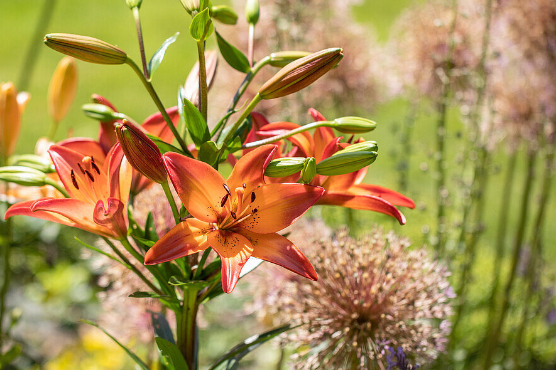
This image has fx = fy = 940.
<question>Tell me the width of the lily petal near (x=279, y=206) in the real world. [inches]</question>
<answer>Approximately 1.4 inches.</answer>
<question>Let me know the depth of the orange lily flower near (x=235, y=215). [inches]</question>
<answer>That's 28.9 inches.</answer>
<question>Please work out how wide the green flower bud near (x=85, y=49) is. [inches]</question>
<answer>Just about 0.8 inches.</answer>
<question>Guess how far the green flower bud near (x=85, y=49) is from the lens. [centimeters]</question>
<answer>75.4 centimeters.</answer>
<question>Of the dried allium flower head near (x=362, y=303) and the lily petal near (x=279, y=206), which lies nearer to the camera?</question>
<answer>The lily petal is closer.</answer>
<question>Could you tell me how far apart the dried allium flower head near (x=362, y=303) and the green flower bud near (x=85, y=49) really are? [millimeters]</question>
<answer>roughly 333 millimeters</answer>
